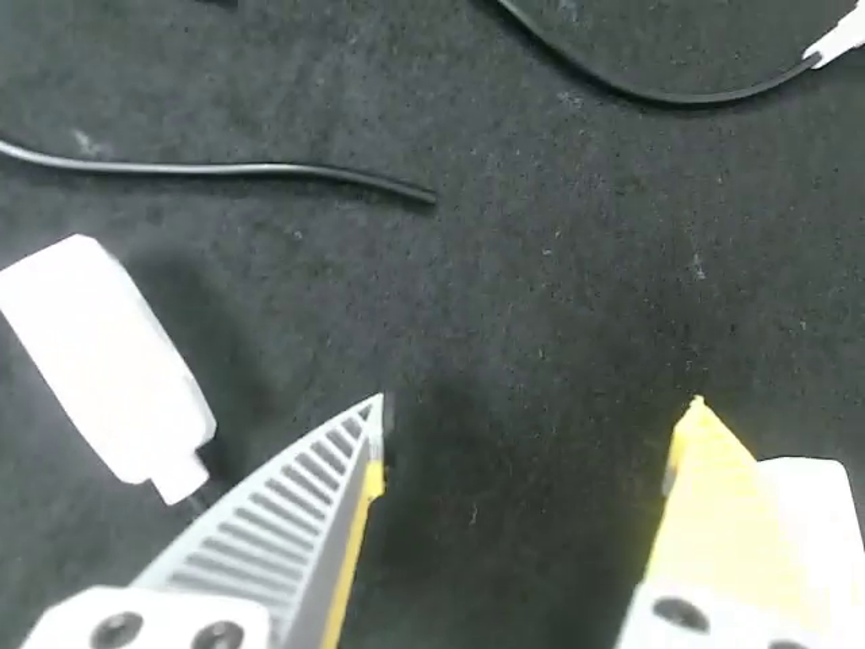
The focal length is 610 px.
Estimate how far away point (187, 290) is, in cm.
15.6
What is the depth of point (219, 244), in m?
0.159
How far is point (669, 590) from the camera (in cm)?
7.2
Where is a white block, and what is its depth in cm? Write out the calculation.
Pixel: (108, 358)
Endpoints: (38, 251), (192, 493)
Span in pixels = sqrt((192 - 38)^2 + (493 - 251)^2) = 287 px
Real span: about 6.0 cm
Depth = focal length * real span / span in pixels = 610 * 6.0 / 287 = 12.8 cm
